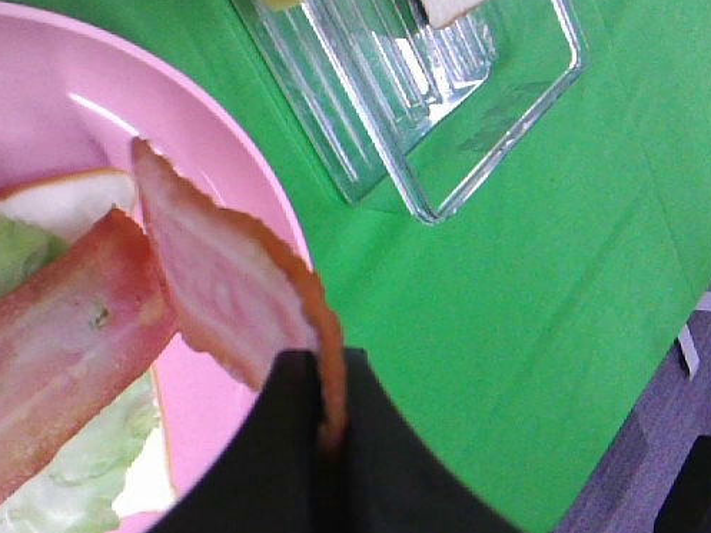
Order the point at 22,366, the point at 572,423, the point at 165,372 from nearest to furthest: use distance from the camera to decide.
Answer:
the point at 22,366
the point at 165,372
the point at 572,423

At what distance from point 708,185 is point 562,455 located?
244mm

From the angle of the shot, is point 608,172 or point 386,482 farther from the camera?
point 608,172

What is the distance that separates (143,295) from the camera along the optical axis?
20.0cm

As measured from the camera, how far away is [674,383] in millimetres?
2012

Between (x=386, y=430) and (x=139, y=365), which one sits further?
(x=139, y=365)

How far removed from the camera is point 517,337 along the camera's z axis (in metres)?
0.380

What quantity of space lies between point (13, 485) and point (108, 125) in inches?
4.17

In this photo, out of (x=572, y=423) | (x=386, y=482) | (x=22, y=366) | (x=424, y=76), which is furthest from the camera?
(x=572, y=423)

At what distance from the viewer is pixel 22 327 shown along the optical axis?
0.180m

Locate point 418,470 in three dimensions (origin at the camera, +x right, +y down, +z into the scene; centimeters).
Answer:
(0.7, 2.3, 8.2)

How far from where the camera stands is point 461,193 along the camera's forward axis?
0.275m

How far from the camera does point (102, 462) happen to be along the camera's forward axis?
0.671 feet

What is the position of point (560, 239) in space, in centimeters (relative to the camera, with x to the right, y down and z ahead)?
(11.4, -1.6, 40.4)

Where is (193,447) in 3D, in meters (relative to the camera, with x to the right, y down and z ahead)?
(-0.056, 0.062, 0.247)

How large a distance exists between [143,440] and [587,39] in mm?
339

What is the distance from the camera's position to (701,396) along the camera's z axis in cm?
211.9

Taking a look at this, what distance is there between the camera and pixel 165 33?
24.0cm

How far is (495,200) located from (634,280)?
0.480ft

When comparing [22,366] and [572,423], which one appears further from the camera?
[572,423]

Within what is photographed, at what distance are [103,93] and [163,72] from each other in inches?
0.81

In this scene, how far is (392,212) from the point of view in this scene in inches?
12.42

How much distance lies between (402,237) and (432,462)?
23.9cm
